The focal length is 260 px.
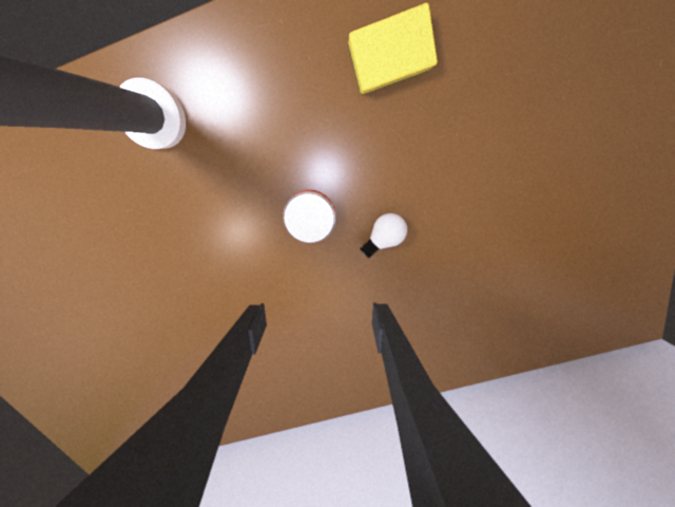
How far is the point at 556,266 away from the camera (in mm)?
493

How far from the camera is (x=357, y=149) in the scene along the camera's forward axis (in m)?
0.410

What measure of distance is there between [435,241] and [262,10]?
42.9 centimetres

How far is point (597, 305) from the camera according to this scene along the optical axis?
1.729 ft

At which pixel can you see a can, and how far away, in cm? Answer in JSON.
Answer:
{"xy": [309, 216], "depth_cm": 41.3}

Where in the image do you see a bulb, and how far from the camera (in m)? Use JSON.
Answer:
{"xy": [385, 233], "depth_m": 0.408}

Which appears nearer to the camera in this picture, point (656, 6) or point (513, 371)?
point (656, 6)

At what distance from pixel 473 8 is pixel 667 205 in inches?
18.74

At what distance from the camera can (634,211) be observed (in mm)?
455

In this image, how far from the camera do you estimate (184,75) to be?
0.370 meters

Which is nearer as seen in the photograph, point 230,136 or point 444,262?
point 230,136

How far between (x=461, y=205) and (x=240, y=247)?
396 mm

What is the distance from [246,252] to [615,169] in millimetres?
644

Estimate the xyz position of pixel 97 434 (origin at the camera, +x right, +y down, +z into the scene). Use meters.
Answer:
(-0.597, 0.450, 0.643)

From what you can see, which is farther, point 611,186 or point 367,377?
point 367,377

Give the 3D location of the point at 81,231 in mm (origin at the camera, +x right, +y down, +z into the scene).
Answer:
(-448, -38, 452)

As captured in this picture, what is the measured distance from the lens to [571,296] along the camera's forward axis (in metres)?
0.517

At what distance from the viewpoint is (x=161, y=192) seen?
43.0 centimetres

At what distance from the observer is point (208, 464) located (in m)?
0.089

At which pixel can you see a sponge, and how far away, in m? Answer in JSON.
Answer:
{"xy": [392, 49], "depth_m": 0.335}
